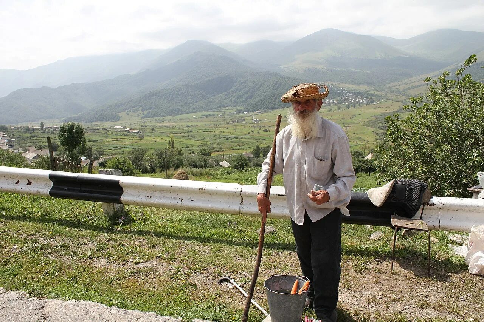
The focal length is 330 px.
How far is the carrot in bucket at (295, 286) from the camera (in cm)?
255.9
